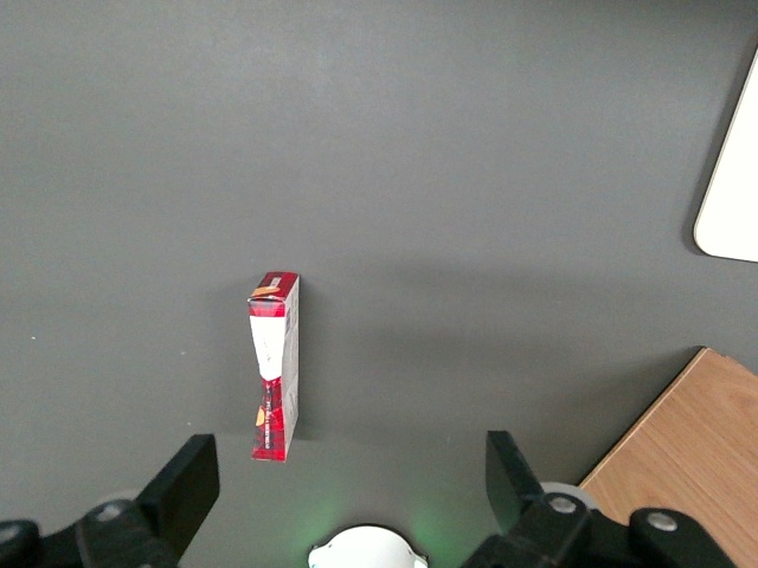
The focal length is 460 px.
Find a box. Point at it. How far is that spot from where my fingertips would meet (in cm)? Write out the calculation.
Where the fingertips would meet: at (348, 437), depth ≈ 16.3 cm
Box: at (272, 304), depth ≈ 49.4 cm
Forward = object depth - fingertip depth = 49.4 - 16.3 = 33.1 cm
Right of the fingertips ≈ -10.5 cm
Down from the fingertips ≈ -3.7 cm
Total distance = √(forward² + right² + down²) = √(33.1² + (-10.5)² + (-3.7)²) = 34.9 cm
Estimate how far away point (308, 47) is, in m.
0.51
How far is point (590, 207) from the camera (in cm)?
55.5
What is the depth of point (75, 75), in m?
0.52
